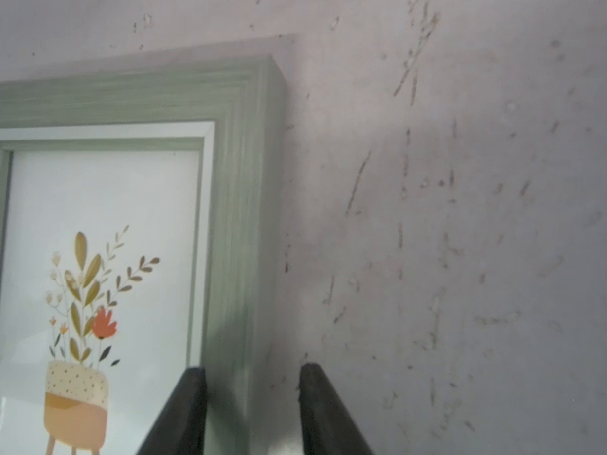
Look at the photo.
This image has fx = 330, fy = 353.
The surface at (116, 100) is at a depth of 11 cm.
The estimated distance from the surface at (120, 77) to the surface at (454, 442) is 15 cm.
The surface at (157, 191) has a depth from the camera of 12 cm.
